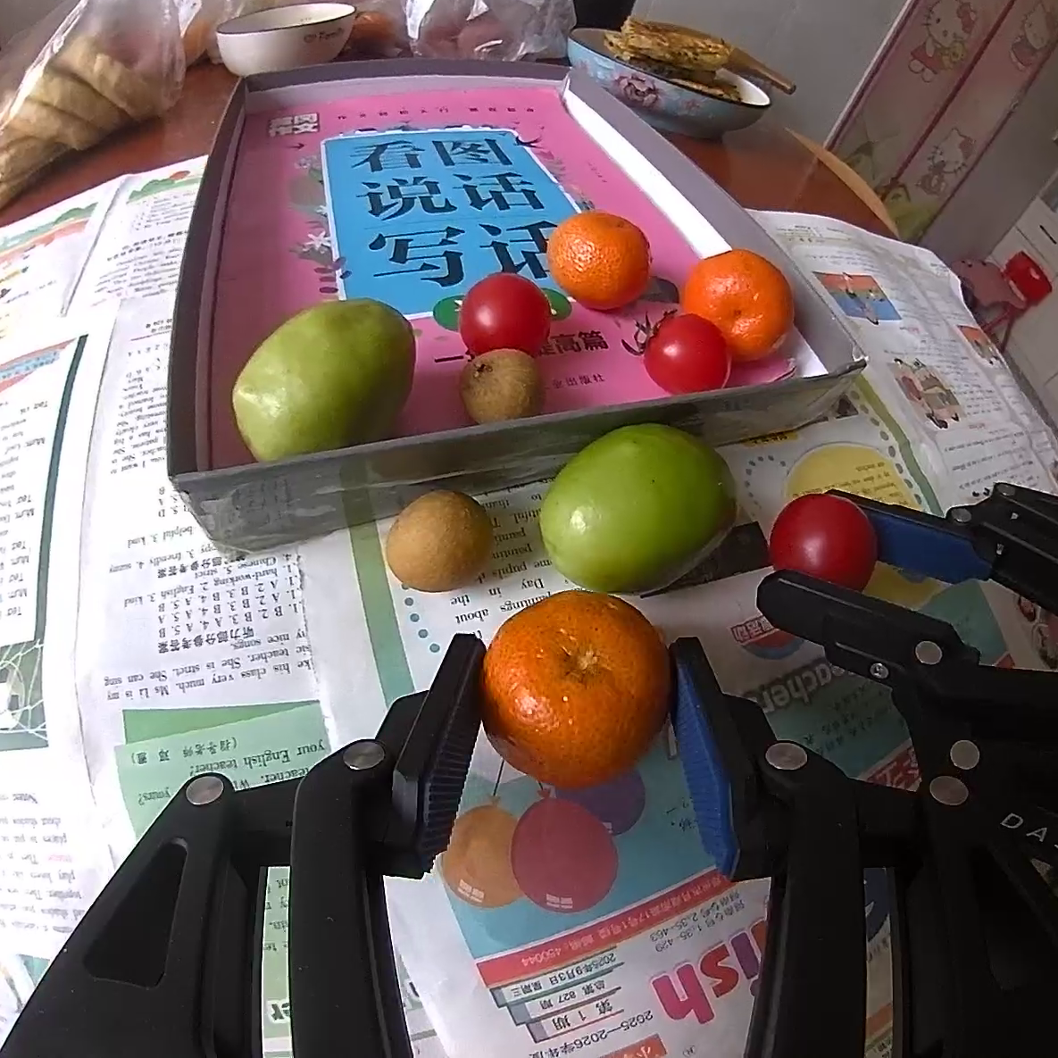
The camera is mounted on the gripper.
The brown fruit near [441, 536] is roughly 2.6 centimeters across.
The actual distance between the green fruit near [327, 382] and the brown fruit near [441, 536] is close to 4.4 centimeters.
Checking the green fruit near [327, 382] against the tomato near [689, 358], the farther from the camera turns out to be the tomato.
